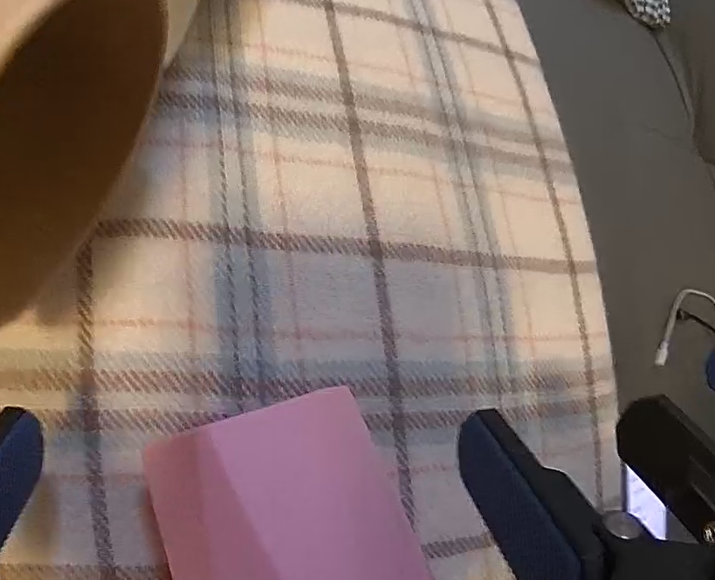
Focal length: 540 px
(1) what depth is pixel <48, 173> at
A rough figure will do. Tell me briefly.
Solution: 5 in or so.
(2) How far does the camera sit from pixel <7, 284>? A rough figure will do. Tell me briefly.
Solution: It's 5 in away.
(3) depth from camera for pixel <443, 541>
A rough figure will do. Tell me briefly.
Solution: 7 in.
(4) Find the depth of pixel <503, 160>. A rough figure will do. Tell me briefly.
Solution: It's 9 in away.
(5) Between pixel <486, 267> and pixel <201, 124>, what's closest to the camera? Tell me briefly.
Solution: Pretty sure it's pixel <201, 124>.
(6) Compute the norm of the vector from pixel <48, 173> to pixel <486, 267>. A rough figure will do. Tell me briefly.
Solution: It's about 6 in.
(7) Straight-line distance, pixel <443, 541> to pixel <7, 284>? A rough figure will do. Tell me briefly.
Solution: ~6 in
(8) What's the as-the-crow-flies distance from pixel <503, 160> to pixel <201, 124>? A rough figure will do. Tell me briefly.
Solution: Best guess: 5 in.
